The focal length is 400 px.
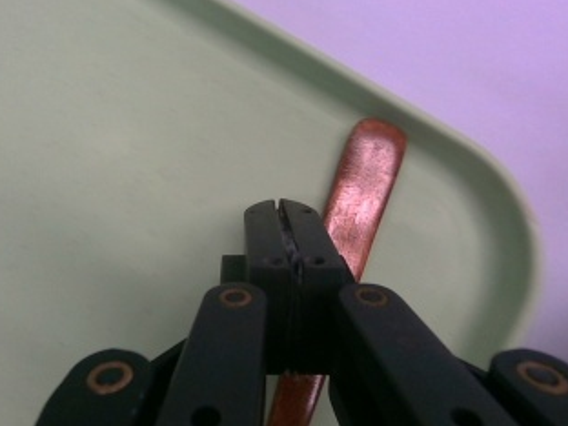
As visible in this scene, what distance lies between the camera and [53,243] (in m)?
0.107

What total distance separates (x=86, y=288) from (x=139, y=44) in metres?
0.076

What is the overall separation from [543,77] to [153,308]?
141 mm

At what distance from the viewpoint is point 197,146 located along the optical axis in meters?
0.116

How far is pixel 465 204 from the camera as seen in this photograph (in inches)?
4.75

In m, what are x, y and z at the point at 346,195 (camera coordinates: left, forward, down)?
(-0.018, 0.116, -0.005)

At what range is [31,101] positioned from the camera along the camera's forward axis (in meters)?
0.113

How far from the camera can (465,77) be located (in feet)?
0.434

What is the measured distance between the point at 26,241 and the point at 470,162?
129 millimetres

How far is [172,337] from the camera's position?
10.7 cm

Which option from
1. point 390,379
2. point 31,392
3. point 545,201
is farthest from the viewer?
point 545,201

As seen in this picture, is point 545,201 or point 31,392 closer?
point 31,392

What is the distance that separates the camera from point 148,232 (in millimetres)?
110

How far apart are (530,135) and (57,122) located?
0.479ft

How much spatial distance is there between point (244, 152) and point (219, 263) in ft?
0.110

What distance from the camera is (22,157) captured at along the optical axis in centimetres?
11.0

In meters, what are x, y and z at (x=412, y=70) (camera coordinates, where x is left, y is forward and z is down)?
(-0.041, 0.131, -0.046)

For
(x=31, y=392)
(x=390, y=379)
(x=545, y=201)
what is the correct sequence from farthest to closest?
1. (x=545, y=201)
2. (x=31, y=392)
3. (x=390, y=379)

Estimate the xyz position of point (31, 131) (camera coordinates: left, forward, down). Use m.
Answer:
(0.076, 0.112, -0.024)

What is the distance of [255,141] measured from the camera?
11.8 centimetres

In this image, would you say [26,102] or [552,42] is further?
[552,42]

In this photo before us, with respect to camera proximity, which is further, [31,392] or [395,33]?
[395,33]

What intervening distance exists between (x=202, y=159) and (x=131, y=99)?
2.9cm
